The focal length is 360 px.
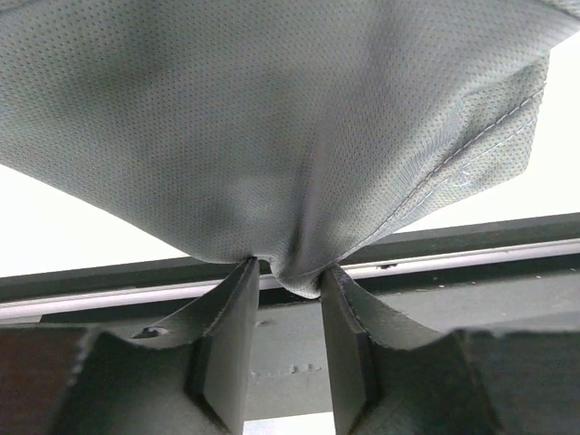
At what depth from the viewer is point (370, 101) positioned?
10.5cm

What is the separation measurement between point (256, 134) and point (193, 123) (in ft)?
0.063

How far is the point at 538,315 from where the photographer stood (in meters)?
0.190

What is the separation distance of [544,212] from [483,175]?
0.043 metres

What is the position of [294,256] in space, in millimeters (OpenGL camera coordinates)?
(3, -14, -149)

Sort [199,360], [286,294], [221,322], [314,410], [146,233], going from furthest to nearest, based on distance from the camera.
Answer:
1. [314,410]
2. [286,294]
3. [146,233]
4. [221,322]
5. [199,360]

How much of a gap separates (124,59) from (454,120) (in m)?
0.095

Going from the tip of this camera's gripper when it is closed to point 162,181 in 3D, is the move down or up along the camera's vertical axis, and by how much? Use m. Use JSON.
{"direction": "up", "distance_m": 0.031}

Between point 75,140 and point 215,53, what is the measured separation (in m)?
0.049

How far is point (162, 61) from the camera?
92 millimetres

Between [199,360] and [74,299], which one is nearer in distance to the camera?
[199,360]

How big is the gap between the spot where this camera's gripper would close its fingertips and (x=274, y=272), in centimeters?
1.0

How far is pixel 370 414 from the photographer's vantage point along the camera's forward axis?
0.067 meters

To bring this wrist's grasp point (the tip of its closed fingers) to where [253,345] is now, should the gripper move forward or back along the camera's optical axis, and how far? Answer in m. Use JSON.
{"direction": "forward", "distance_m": 0.042}

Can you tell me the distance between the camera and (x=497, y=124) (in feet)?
0.368

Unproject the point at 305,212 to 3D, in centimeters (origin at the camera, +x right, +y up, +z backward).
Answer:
(0.7, 0.4, -13.4)

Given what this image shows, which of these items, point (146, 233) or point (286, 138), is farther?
point (146, 233)

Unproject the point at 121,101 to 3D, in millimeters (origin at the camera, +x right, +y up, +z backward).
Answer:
(-46, 34, -99)

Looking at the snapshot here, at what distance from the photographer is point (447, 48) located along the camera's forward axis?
9.2 centimetres

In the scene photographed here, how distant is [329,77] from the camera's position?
100 mm

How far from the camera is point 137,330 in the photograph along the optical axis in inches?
6.69

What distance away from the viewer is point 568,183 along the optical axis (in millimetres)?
135

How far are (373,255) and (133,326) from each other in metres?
0.118

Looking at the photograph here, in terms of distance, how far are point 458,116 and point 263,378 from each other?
0.179 m

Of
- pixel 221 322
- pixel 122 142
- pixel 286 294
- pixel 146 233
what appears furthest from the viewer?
pixel 286 294

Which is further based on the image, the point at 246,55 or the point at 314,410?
the point at 314,410

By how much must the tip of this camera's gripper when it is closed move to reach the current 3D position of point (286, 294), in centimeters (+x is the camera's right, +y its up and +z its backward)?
(0.2, -1.7, -2.2)
